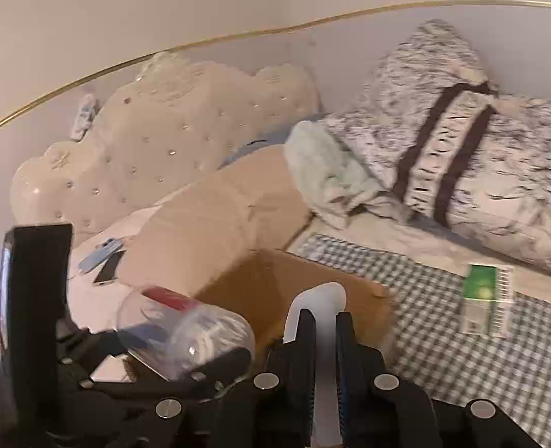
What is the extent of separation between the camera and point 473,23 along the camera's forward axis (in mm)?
845

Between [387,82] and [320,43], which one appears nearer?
[387,82]

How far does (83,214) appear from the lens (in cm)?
103.9

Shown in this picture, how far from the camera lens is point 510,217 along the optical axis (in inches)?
16.27

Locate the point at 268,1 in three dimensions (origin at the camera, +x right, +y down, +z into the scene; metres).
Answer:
(-0.093, -1.244, 1.453)

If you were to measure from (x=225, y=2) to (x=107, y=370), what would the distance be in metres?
1.627

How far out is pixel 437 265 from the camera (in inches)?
21.48

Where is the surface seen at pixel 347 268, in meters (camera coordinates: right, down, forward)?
(0.138, 0.085, 0.591)

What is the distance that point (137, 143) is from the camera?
3.765ft

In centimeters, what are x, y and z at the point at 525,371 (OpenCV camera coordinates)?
(33.3, 20.2, 29.4)

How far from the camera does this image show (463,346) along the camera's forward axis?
368mm

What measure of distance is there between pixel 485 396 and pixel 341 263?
0.378 meters

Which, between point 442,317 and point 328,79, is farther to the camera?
point 328,79

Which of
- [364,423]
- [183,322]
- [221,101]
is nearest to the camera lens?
[364,423]

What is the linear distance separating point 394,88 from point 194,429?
869 mm

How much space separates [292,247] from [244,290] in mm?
269

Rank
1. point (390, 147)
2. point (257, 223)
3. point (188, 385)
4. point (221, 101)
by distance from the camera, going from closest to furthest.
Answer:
point (188, 385) < point (390, 147) < point (257, 223) < point (221, 101)

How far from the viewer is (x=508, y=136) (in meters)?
0.458

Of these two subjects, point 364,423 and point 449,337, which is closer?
point 364,423

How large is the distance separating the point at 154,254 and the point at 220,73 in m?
1.032

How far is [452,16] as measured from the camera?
892 mm

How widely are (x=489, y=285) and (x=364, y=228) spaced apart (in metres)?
0.376

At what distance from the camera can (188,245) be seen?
61.6 cm
